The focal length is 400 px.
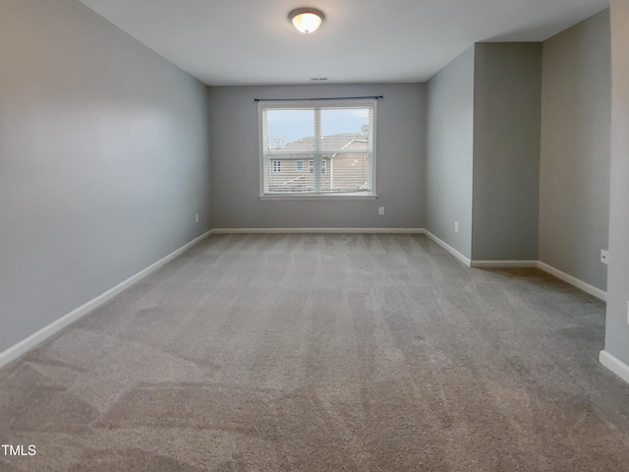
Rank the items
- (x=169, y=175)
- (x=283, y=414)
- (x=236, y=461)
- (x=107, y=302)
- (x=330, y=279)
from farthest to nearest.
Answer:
(x=169, y=175), (x=330, y=279), (x=107, y=302), (x=283, y=414), (x=236, y=461)

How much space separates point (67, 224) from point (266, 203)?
151 inches

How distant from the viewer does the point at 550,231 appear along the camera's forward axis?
13.2 ft

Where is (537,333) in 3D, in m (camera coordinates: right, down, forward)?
(1.41, 0.62, 2.55)

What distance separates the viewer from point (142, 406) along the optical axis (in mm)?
1788

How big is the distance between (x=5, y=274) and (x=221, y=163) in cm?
440

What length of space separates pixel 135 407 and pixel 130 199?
244cm

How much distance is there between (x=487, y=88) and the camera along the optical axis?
13.5ft

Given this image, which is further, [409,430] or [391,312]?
[391,312]

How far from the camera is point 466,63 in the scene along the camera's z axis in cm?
437

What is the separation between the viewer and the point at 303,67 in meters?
5.12

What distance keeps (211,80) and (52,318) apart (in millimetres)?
4208

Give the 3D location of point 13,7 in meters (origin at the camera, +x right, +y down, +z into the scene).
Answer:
(-1.71, -1.30, 2.29)

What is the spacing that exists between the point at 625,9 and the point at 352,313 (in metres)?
2.27

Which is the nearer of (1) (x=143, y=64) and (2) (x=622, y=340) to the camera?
(2) (x=622, y=340)

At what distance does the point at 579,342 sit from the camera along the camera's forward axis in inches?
95.0

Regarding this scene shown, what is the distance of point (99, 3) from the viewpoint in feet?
9.91

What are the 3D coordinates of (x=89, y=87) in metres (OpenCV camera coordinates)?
(-1.71, -1.14, 3.09)

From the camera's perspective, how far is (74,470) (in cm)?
141

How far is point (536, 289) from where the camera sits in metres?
3.49

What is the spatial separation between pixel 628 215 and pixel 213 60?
171 inches

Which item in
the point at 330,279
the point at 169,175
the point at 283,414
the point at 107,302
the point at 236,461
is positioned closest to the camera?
the point at 236,461

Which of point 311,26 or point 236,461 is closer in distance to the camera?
point 236,461
